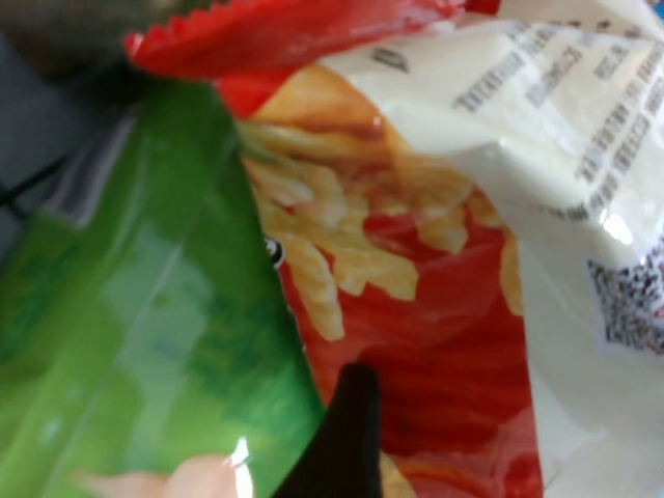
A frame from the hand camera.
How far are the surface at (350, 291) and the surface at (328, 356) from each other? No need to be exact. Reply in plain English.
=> 2 cm or so.
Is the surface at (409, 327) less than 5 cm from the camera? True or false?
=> False.
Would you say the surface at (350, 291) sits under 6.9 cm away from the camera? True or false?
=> False.
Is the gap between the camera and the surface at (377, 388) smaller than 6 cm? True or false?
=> False.
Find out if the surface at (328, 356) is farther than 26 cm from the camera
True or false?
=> False.
